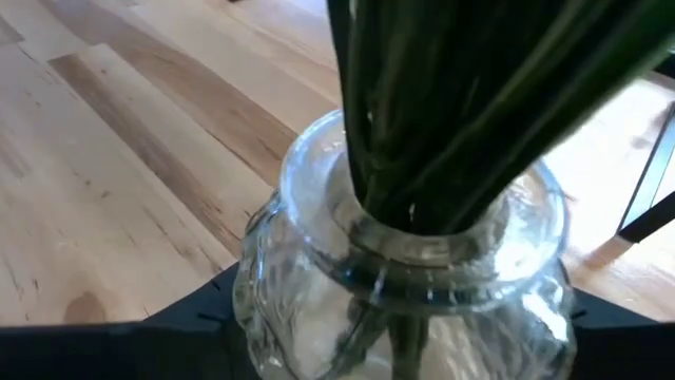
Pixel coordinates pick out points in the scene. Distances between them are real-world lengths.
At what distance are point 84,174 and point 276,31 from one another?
0.195 meters

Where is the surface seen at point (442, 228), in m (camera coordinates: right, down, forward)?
(0.020, 0.007, 0.065)

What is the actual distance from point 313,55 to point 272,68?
3.8 cm

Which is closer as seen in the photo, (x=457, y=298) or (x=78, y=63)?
(x=457, y=298)

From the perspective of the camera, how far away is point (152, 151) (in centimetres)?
21.6

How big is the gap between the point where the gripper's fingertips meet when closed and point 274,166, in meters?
0.122

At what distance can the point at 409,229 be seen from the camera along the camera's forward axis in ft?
0.219

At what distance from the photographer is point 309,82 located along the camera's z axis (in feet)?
0.878

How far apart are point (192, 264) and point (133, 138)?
10.4cm

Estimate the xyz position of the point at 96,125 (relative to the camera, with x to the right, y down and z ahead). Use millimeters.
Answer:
(-161, -44, 226)

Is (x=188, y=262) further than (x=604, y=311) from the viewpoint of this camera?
Yes

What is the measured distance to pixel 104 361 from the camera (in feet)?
0.117

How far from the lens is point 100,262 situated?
0.170 metres

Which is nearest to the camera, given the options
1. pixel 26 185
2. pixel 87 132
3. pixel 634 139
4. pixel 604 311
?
pixel 604 311

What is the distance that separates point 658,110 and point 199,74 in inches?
14.46

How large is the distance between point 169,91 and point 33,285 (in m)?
0.149

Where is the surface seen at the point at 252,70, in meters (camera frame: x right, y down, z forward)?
(-0.068, -0.096, 0.272)

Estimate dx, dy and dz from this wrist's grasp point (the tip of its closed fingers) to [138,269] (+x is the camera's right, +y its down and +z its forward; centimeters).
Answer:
(-11.0, 2.1, 6.0)

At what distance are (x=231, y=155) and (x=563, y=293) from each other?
19.3 cm

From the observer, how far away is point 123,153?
0.213 meters

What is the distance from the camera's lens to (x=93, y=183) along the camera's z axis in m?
0.199

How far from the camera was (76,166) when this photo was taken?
20.5 centimetres

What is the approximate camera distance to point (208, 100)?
0.247 metres

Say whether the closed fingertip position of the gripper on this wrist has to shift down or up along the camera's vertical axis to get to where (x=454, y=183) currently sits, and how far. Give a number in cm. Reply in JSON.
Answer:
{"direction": "up", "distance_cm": 2.0}

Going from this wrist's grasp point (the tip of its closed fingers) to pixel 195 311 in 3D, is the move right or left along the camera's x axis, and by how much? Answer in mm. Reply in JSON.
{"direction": "left", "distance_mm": 36}

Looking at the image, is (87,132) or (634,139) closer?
(87,132)

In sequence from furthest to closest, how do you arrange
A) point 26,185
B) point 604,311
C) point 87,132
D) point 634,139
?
1. point 634,139
2. point 87,132
3. point 26,185
4. point 604,311
